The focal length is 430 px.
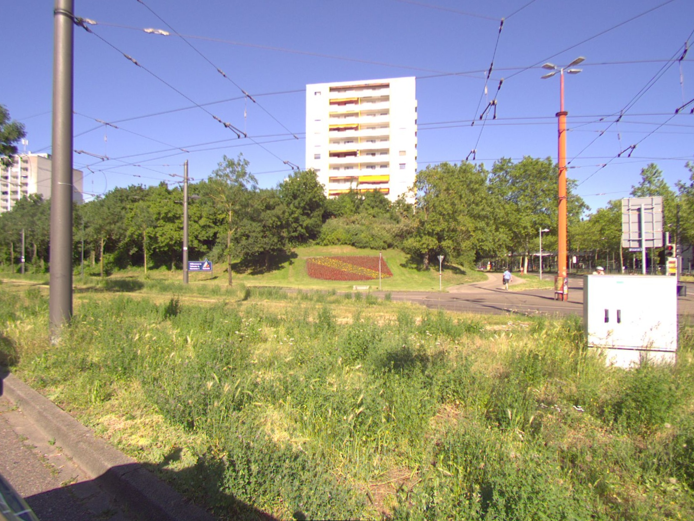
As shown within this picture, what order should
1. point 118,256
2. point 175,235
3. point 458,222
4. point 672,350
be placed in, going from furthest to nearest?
point 118,256, point 175,235, point 458,222, point 672,350

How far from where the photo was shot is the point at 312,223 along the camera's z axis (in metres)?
52.3

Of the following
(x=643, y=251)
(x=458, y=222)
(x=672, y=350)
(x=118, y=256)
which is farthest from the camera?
(x=118, y=256)

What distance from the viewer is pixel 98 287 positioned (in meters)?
26.7

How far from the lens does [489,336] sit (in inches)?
369

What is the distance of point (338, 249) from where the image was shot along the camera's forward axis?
53570 millimetres

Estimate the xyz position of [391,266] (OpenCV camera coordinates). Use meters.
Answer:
(4.99, 0.68, 48.79)

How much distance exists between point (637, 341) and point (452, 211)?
40607 millimetres

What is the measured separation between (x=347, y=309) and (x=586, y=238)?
7622 cm

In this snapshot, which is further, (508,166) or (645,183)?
(508,166)

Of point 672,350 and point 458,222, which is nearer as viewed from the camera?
point 672,350

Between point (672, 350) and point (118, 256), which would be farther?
point (118, 256)

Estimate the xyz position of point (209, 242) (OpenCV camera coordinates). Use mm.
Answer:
(-18557, -2324, 57741)

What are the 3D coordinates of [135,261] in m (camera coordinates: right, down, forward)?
(-32.78, 0.15, 66.02)

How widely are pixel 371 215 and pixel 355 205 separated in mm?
5272

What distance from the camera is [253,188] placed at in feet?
81.9

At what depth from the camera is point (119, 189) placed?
61.6 metres

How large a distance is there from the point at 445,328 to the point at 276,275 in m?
38.4

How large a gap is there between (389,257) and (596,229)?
47.8 m

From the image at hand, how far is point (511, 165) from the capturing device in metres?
74.1

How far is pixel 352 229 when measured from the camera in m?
53.9

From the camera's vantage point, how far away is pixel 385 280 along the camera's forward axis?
43501 mm

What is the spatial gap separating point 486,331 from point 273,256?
147 feet
